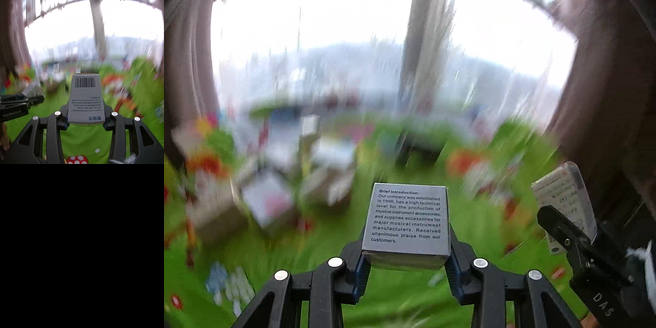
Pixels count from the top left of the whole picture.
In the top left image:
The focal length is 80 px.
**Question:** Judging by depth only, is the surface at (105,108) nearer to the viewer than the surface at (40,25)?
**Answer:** Yes

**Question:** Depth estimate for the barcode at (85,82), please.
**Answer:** 3.9 inches

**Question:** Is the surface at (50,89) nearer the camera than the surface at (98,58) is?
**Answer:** Yes

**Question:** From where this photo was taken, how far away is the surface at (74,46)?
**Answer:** 22.1 inches

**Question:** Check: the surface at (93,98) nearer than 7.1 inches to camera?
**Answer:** Yes

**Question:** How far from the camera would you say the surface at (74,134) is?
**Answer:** 6.5 inches

